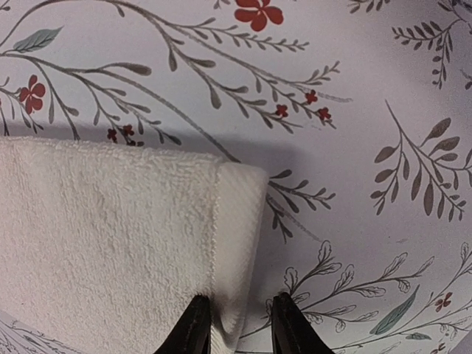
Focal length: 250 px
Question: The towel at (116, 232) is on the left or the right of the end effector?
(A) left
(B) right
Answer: (A) left

